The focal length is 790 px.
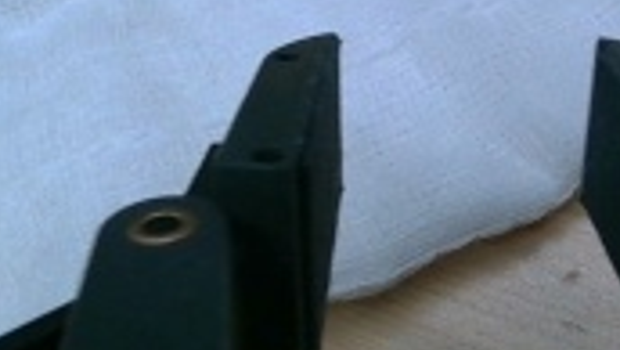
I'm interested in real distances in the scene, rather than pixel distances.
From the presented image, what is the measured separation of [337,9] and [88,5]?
6.1cm

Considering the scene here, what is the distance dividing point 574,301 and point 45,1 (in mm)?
140

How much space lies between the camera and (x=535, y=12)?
168mm

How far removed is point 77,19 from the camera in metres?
0.190

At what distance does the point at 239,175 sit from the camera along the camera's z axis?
0.240 feet

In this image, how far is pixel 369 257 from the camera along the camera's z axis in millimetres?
142

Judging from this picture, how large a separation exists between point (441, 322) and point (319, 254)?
0.063 metres

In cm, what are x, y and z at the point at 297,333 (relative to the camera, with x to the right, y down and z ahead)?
(-0.1, 1.5, 7.7)

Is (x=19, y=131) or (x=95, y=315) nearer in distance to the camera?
(x=95, y=315)

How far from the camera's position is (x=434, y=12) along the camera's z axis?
0.173 meters

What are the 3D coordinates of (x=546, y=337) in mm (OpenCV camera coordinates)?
(40, 27, 133)

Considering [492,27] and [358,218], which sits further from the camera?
[492,27]

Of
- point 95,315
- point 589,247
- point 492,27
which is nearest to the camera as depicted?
point 95,315

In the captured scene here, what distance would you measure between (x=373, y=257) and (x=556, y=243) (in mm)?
34

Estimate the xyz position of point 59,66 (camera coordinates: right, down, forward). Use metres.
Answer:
(-0.056, -0.025, 0.182)

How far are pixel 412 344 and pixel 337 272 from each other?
0.018 m

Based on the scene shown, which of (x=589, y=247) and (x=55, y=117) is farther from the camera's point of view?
(x=55, y=117)

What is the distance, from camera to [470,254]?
145 mm

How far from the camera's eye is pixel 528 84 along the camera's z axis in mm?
157

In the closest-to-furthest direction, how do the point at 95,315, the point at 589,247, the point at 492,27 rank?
the point at 95,315 → the point at 589,247 → the point at 492,27

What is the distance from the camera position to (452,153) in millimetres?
150

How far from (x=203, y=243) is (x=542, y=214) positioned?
92mm

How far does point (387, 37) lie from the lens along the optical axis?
172 mm
